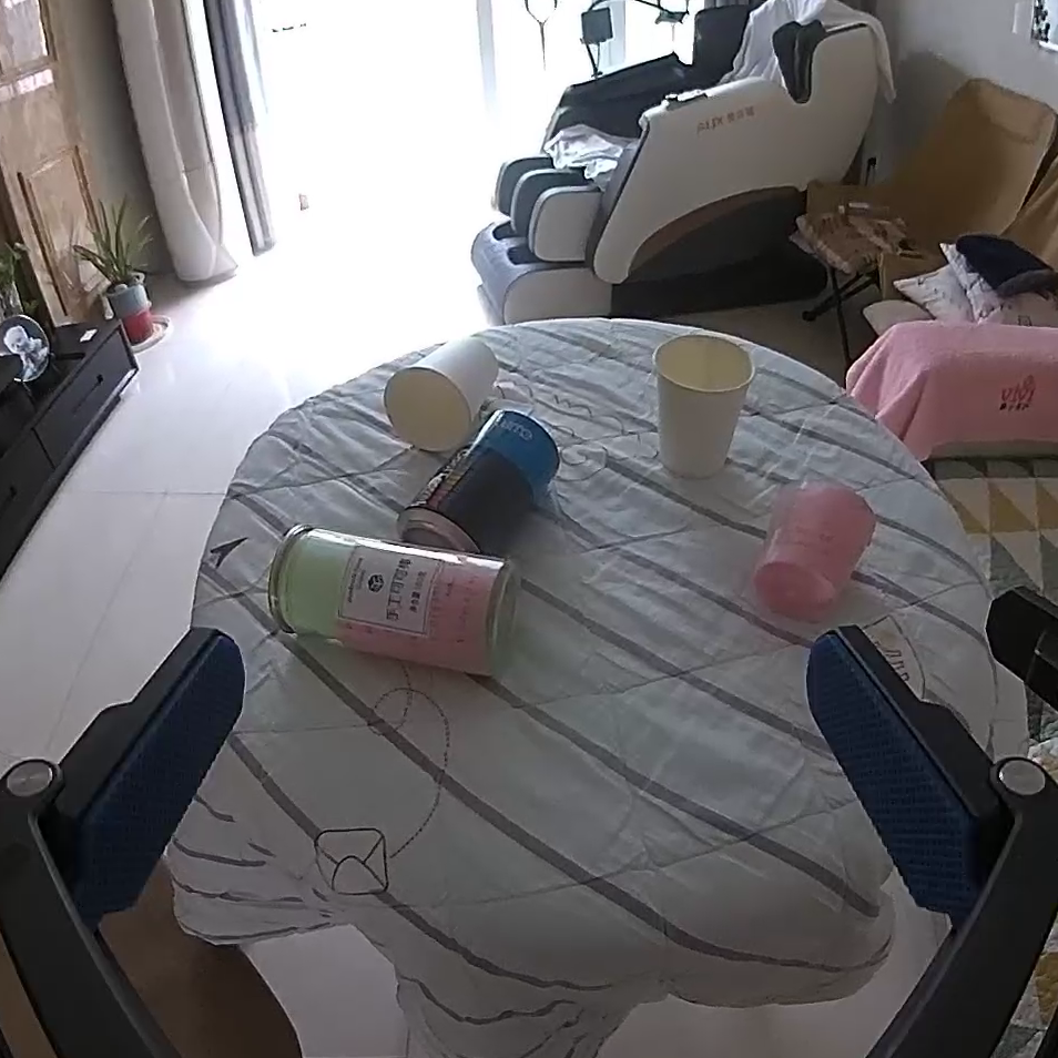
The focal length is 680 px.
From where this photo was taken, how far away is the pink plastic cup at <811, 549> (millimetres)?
367
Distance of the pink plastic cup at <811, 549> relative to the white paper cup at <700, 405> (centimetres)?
12.9
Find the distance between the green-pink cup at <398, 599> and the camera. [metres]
0.350
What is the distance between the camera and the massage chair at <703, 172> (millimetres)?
1770
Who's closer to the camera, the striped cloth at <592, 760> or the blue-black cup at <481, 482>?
striped cloth
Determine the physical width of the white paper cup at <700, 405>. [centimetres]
6.1
